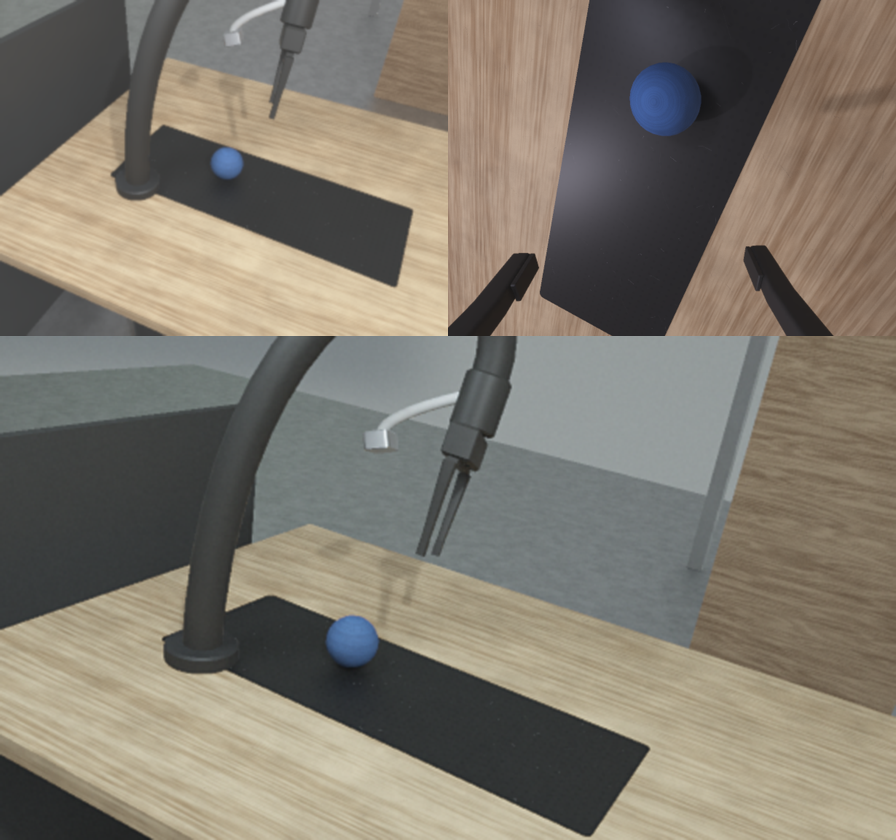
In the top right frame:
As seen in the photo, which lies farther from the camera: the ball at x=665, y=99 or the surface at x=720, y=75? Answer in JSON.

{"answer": "surface at x=720, y=75"}

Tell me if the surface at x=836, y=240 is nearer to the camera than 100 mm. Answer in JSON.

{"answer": false}

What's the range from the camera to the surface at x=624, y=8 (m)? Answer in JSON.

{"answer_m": 0.251}

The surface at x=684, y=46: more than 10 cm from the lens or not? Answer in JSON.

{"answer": true}

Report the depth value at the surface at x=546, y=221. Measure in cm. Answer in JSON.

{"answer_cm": 36.8}

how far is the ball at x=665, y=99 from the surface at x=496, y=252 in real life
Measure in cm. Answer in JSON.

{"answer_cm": 41.3}

